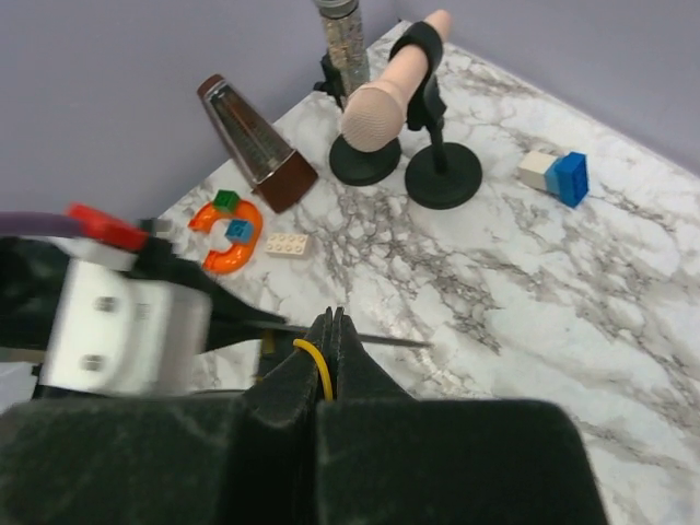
Q1. pixel (143,177) or pixel (283,305) nearer to camera
A) pixel (143,177)
B) pixel (283,305)
A1. B

Q2. what depth is pixel (440,159) at
A) 3.9in
B) 7.0in
C) 12.7in
D) 22.9in
A2. D

Q3. Camera distance of pixel (461,269)?
A) 21.9in
B) 66.4in
C) 115.4in
D) 38.1in
A3. A

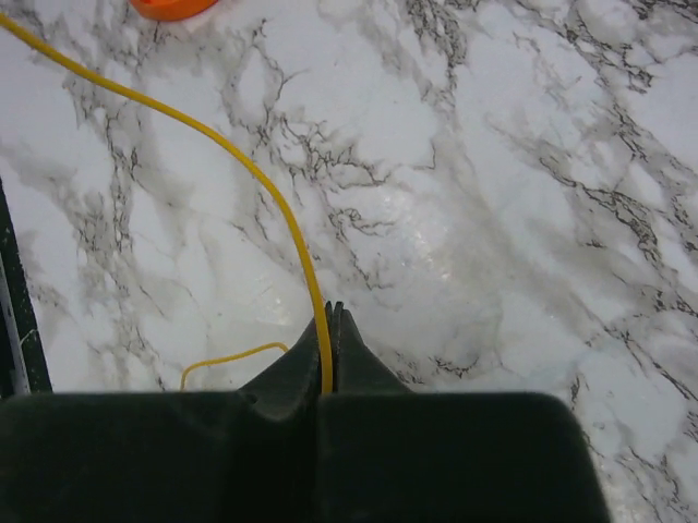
Q4. pixel (271,340) or pixel (197,133) nearer to camera
A) pixel (197,133)
B) pixel (271,340)
A4. B

Q5. what depth is pixel (295,158) at
A) 16.9in
B) 9.6in
A5. B

Q6. Camera distance of pixel (142,113)?
A) 37.6in
B) 11.2in
C) 20.6in
A6. B

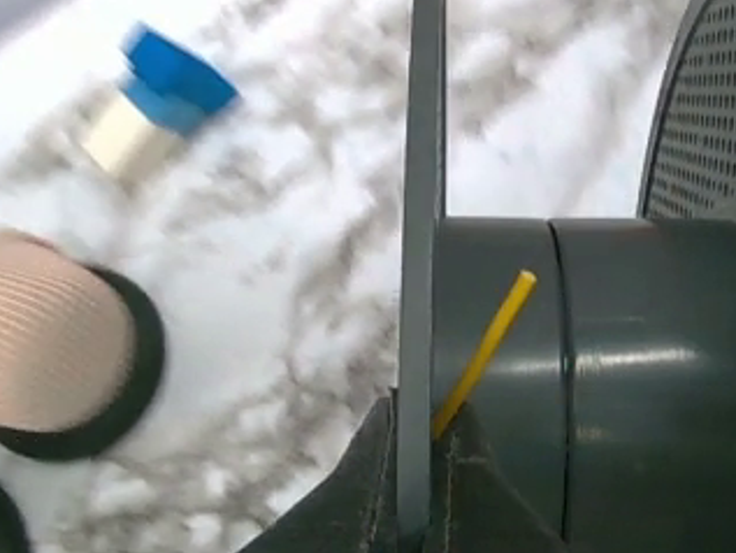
Q7. pixel (249,428) or pixel (47,68) nearer to camera
A) pixel (249,428)
B) pixel (47,68)
A7. A

Q8. what depth is pixel (593,352) at
A) 3.0in
B) 6.0in
C) 4.2in
D) 2.1in
A8. B

Q9. Camera distance of pixel (15,414)?
A) 8.9in
B) 4.8in
C) 2.6in
A9. A

